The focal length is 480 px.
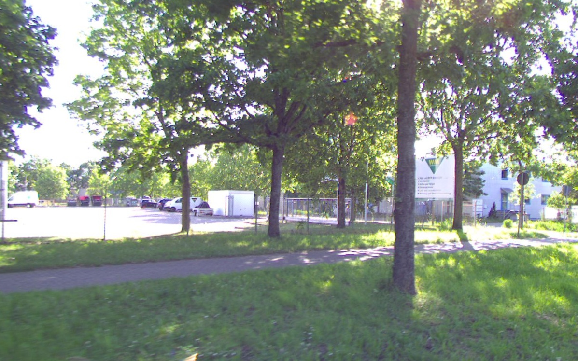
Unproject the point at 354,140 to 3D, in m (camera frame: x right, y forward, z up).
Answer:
(3.10, 23.44, 1.82)

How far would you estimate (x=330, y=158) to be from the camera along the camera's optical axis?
67.2ft

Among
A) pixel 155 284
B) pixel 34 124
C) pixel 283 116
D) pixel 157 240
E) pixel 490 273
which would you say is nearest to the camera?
pixel 155 284

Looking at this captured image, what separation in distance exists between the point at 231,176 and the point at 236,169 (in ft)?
3.40

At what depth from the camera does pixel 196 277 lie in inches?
293

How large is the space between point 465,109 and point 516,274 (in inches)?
553

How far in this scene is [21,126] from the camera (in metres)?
11.7

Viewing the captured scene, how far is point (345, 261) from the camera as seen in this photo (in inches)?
399

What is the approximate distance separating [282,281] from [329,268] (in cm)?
163

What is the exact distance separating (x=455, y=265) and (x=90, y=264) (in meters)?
7.75

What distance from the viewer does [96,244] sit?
39.3 feet

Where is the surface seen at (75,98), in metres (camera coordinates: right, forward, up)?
(-7.51, 16.59, 2.79)

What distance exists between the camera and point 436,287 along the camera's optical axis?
771 cm

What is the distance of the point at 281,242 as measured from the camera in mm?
13921

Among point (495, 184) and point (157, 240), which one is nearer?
point (157, 240)

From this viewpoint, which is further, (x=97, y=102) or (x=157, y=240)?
(x=97, y=102)

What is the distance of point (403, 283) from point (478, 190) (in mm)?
53471

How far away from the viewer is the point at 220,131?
1658 centimetres

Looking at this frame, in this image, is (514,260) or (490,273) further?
(514,260)

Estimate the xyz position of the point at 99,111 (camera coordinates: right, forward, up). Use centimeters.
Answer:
(-656, 1636, 231)

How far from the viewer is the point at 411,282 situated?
7.12 metres

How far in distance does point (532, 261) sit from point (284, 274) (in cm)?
763

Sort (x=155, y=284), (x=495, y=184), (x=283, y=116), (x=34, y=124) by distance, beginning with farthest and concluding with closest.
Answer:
1. (x=495, y=184)
2. (x=283, y=116)
3. (x=34, y=124)
4. (x=155, y=284)
